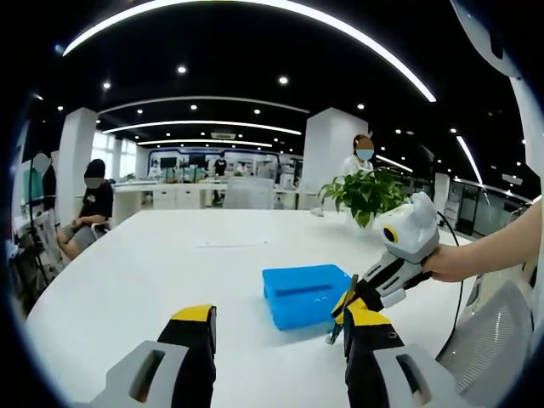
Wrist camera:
Quick one: depth of point column 270, row 145? No need to be exact. Tell me briefly.
Maybe 4.8 metres.

Work out how far point column 150, row 252 is from point column 137, row 167. No need to be exact. Tell me briefly.
They're about 6.3 metres apart.

How far off is point column 150, row 252 from whoever took this picture? No need to be exact. Tell me briefly.
It's about 0.4 metres away.

Need to know the nearer one: point column 271, row 228 or point column 307, row 331. Tell me briefly.
Pretty sure it's point column 307, row 331.

Check if point column 171, row 110 is closer to camera than point column 271, row 137. True or false?
true

